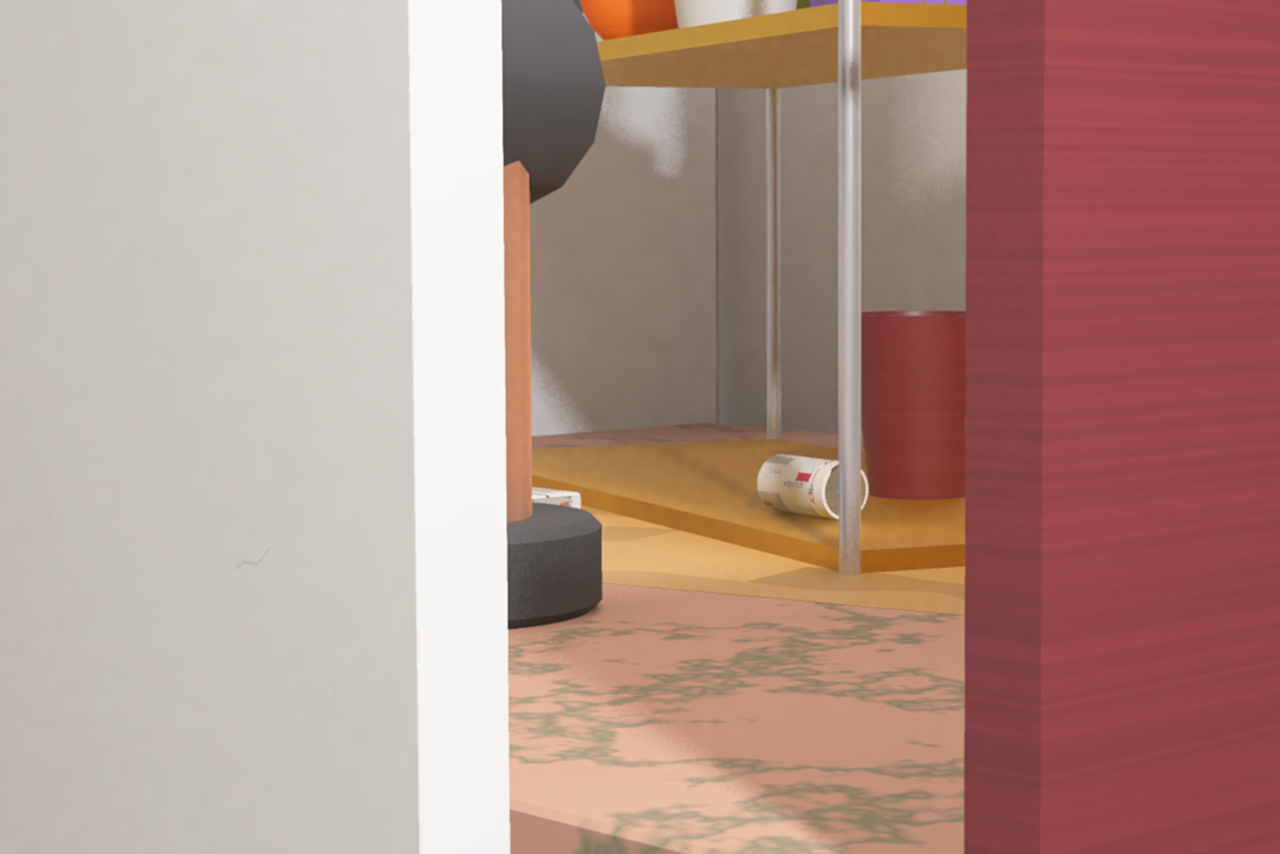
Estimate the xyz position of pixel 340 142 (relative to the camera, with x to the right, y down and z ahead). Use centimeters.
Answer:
(-5.3, -5.0, 47.5)

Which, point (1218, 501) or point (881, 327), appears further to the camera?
point (881, 327)

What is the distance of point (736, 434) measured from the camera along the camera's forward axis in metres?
1.794

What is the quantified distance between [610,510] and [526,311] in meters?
0.345

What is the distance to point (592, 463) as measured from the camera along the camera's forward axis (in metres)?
1.487

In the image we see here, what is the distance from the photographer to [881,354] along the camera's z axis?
50.47 inches

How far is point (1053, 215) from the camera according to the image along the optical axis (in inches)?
20.72

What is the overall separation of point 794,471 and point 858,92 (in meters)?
0.209

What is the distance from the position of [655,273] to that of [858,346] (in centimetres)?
77.9

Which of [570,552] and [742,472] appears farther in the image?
[742,472]

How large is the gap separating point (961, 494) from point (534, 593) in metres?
0.390

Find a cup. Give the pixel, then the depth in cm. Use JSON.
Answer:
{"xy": [913, 403], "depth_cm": 127.9}

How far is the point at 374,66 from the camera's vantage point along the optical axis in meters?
0.466

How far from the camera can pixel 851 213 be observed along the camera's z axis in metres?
1.080

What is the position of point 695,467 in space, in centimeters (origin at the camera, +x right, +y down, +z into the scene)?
(3.0, 2.2, 146.0)

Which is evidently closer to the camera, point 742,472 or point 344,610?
point 344,610

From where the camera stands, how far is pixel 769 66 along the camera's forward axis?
1379 mm

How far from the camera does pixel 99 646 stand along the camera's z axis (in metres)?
0.547
